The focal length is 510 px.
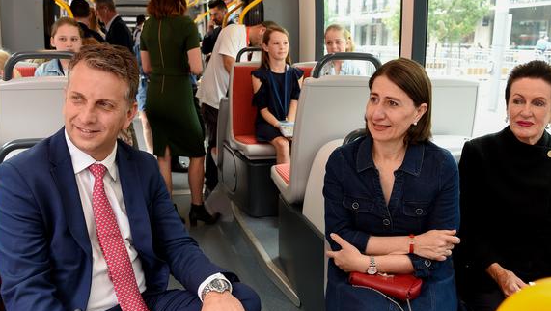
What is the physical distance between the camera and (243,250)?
3.50 meters

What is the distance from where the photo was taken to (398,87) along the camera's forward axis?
1.75 m

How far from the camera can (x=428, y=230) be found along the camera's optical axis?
5.77 ft

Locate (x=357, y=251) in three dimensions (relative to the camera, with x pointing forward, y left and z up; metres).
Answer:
(1.72, -0.28, -0.33)

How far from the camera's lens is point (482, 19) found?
3555mm

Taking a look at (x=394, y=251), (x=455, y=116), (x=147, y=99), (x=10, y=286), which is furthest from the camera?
(x=147, y=99)

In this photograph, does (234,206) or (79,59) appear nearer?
(79,59)

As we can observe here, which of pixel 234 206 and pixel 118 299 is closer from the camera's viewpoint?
pixel 118 299

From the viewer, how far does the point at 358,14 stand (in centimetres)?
550

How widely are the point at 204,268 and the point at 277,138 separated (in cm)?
227

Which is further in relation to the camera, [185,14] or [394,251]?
[185,14]

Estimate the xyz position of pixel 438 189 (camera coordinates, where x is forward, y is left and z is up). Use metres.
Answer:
(1.73, -0.56, -0.12)

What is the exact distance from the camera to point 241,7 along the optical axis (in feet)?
23.2

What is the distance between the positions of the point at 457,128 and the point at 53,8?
552 cm

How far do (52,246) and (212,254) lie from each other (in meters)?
1.99

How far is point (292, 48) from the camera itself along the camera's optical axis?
274 inches

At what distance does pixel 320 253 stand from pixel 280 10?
5.18m

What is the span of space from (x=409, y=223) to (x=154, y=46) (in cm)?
247

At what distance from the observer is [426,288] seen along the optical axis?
171 cm

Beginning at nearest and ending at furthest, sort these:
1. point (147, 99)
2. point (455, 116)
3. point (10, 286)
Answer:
point (10, 286) → point (455, 116) → point (147, 99)

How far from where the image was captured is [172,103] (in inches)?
145

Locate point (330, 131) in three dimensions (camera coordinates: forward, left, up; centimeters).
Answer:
(272, -30, 13)

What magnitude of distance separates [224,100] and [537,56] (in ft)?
8.07
